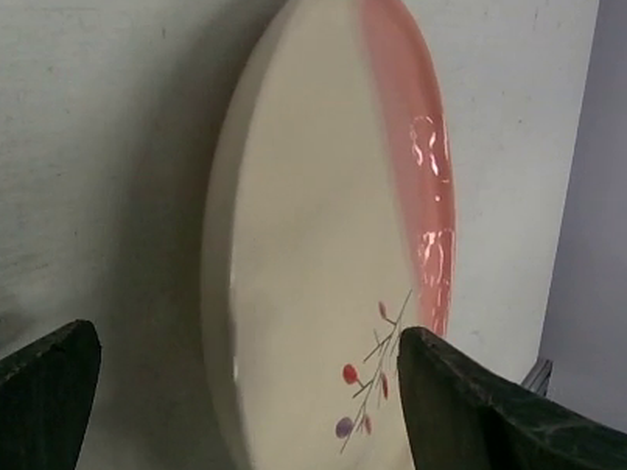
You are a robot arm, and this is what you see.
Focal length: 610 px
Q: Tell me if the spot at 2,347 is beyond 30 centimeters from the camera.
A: No
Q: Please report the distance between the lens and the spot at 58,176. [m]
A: 0.150 meters
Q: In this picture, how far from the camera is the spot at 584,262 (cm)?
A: 70.7 centimeters
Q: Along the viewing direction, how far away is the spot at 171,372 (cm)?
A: 20.1 centimeters
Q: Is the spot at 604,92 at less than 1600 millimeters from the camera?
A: Yes
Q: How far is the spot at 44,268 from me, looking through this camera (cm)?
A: 15.2 centimeters
